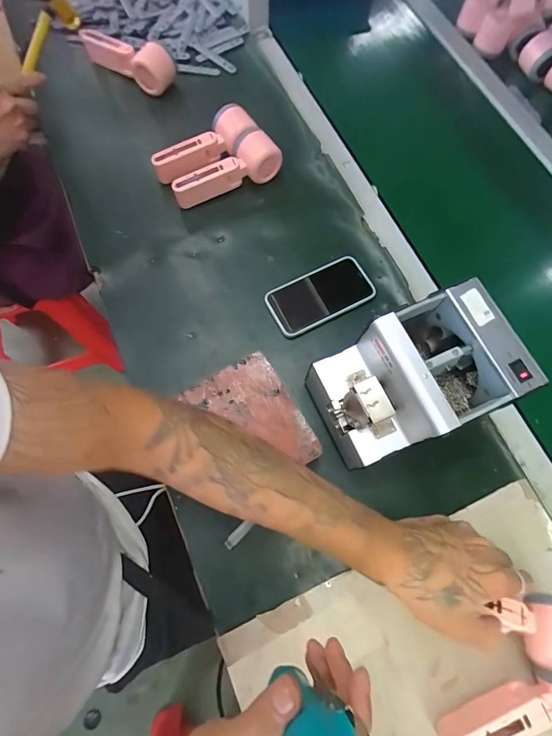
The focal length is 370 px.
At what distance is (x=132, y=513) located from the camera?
52.6cm

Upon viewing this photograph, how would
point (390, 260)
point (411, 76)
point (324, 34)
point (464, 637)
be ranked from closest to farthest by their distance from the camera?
point (464, 637) → point (390, 260) → point (324, 34) → point (411, 76)

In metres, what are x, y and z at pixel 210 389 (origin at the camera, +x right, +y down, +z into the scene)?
(-0.077, 0.025, 0.433)

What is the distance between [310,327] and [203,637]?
468mm

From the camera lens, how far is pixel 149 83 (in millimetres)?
580

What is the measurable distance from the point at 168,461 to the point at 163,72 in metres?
0.60

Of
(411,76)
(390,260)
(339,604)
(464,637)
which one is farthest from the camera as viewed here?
(411,76)

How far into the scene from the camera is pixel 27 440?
24.7 cm

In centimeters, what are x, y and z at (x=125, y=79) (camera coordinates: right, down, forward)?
(-25.1, -48.0, 61.5)

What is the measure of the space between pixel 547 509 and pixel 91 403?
516 millimetres

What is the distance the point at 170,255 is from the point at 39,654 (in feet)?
1.50

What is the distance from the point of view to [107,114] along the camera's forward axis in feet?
2.14

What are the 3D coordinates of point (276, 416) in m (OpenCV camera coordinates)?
(0.001, 0.055, 0.426)

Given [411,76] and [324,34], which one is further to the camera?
[411,76]

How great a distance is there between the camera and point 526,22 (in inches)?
25.27

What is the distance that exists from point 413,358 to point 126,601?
471 mm

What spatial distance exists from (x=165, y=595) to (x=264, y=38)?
0.90m

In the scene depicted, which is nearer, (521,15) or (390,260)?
(390,260)

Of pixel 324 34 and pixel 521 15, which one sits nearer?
pixel 521 15

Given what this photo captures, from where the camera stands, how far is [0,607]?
261mm

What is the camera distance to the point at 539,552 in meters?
0.43

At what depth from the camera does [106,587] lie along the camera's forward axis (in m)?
0.46

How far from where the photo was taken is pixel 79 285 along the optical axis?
2.646 ft
